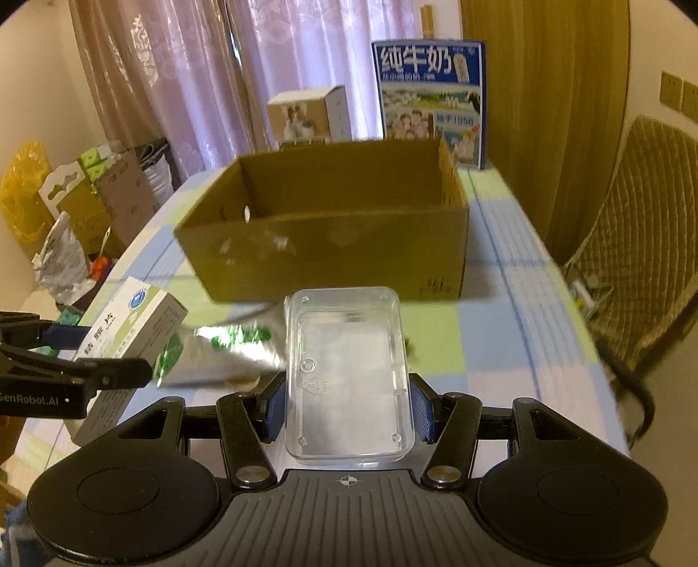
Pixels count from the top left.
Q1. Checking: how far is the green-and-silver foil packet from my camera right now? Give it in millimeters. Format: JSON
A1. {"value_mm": 309}

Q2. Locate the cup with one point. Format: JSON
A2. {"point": null}

